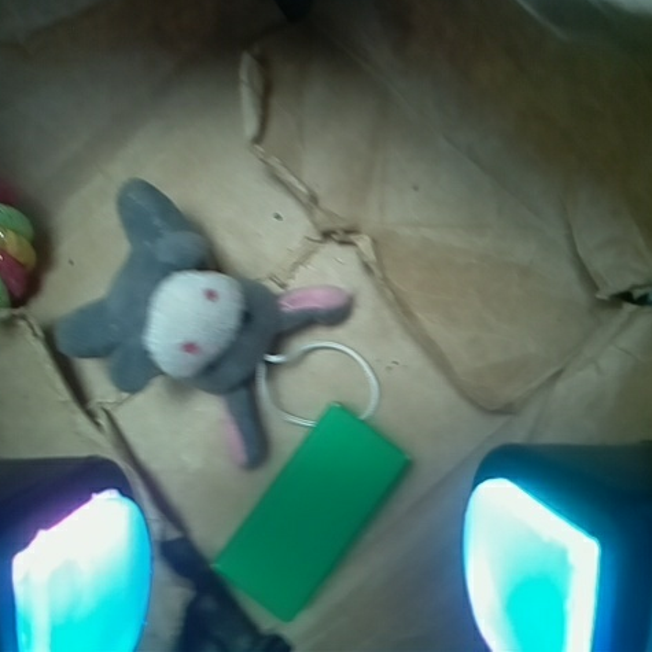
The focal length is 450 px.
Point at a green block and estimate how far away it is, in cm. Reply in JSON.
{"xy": [343, 472], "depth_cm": 13.3}
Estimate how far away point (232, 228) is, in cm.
16.2
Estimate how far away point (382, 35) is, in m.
0.148
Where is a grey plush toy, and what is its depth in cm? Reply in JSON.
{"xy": [185, 321], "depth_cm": 12.0}
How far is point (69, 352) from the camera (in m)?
0.141
